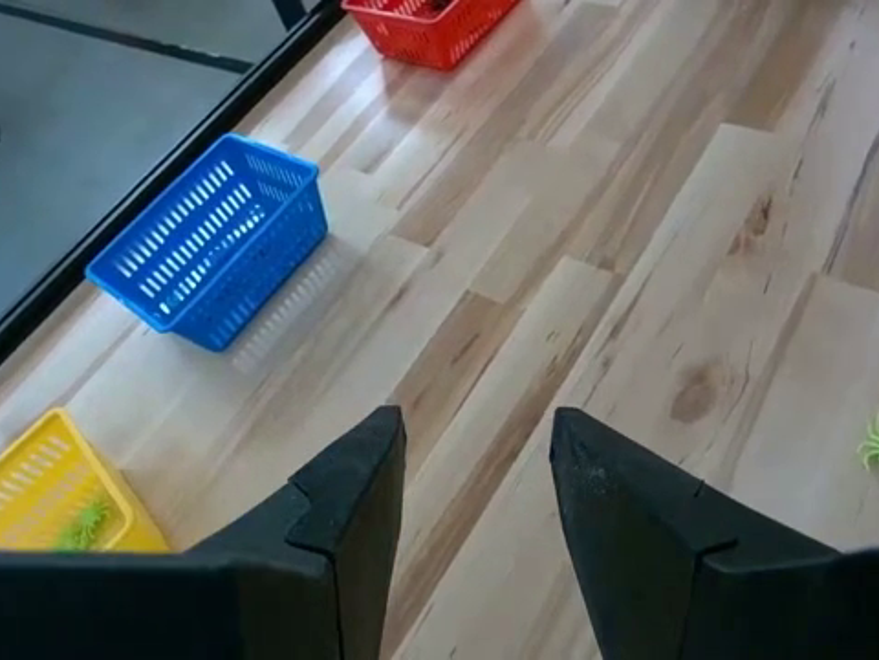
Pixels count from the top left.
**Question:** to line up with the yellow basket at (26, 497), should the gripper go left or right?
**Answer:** left

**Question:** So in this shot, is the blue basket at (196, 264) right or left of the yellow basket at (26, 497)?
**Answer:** right

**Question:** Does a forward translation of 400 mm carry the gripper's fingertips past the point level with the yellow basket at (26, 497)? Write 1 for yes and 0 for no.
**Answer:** 1

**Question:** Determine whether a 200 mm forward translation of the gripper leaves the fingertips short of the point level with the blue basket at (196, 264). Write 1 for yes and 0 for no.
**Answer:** 1

